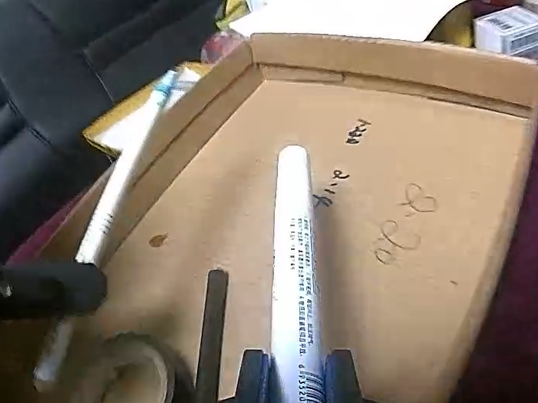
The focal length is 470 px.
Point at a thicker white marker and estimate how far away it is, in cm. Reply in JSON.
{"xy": [298, 258], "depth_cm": 15.3}
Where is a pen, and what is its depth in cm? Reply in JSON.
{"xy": [125, 181], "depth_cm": 19.1}
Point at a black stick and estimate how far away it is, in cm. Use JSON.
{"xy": [209, 343], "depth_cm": 19.8}
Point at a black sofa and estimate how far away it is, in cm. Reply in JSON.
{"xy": [17, 97], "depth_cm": 86.9}
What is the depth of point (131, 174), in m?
0.20
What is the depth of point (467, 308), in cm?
18.3
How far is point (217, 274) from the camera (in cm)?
22.0
